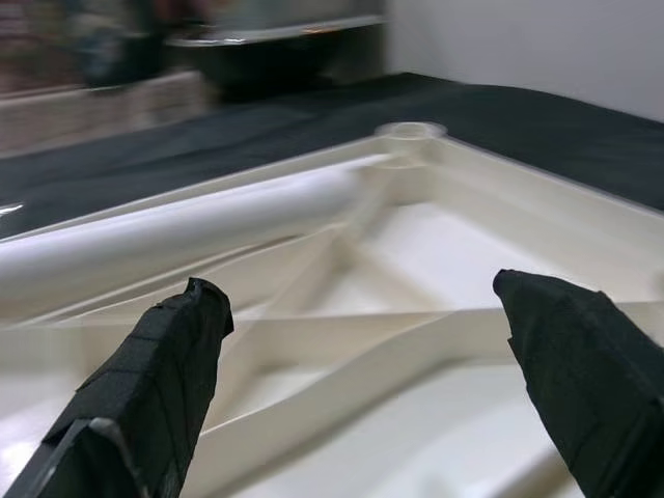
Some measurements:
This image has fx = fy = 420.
[request] Guess how far pixel (387, 439) is from the lens.
[reply] 17.8 centimetres
[request] Please report the distance between the lens and pixel (186, 466).
[reply] 7.7 centimetres
[request] does pixel (248, 308) sit closer to the lens than pixel (84, 343) does
[reply] no
[request] How far from the camera would you say pixel (97, 289) is?
[reply] 23.3 centimetres
[request] Guess how far pixel (558, 371) is from the lens.
[reply] 7.9 centimetres
[request] What is the distance between the camera and pixel (261, 203)?
[reply] 27.7 centimetres
